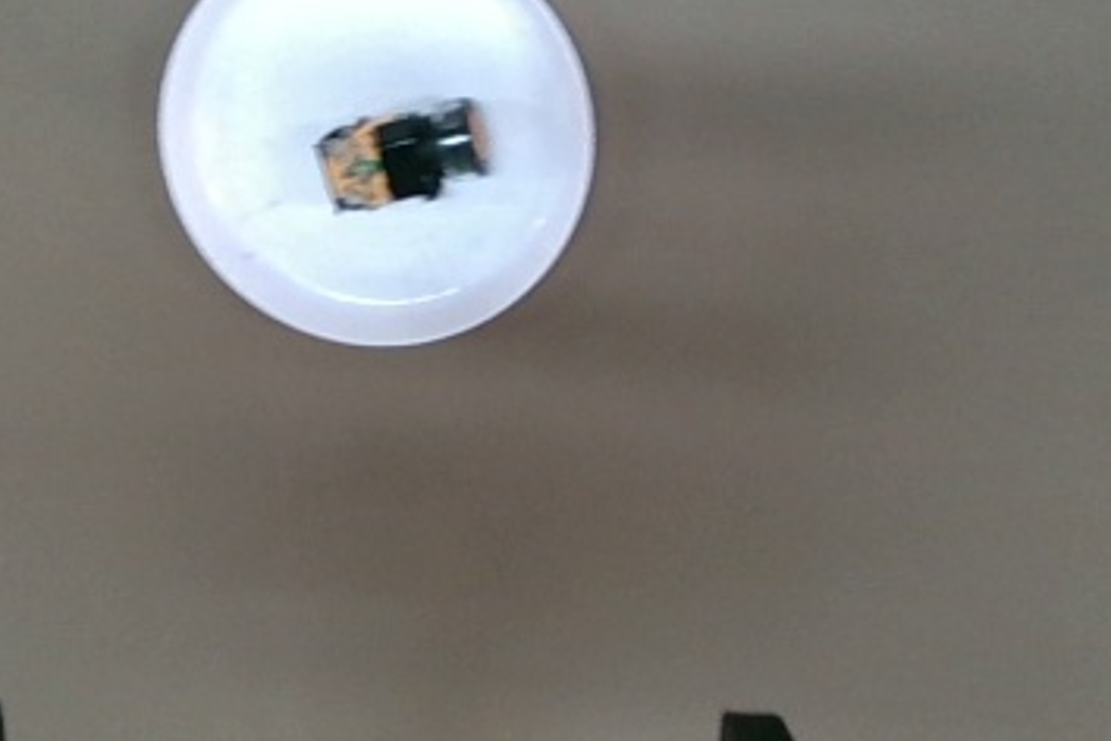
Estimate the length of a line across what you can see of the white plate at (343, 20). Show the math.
True span ~ 18.5 cm
Edges: (161, 131), (591, 131)
Apparent span = 591 - 161 = 430 px
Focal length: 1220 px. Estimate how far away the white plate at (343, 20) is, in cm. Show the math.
Depth = focal length * true span / apparent span = 1220 * 18.5 / 430 = 52.5 cm
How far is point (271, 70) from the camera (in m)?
0.527
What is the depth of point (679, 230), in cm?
53.7
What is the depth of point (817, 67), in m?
0.510
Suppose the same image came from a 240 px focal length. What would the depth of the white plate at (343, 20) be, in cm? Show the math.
Depth = focal length * true span / apparent span = 240 * 18.5 / 430 = 10.3 cm
